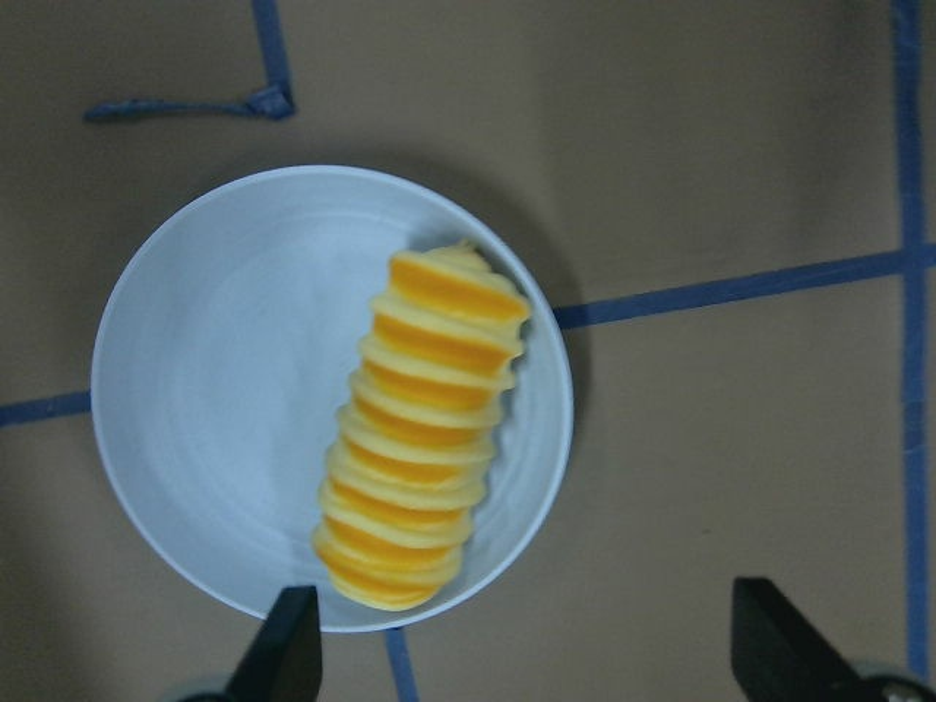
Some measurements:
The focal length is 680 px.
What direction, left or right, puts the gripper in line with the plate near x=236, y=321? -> left
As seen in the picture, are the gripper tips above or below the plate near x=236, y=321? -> below
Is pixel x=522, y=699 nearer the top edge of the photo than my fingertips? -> no
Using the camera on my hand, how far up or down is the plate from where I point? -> up 5.5 centimeters
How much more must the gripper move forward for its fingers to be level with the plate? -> 14.5 centimeters
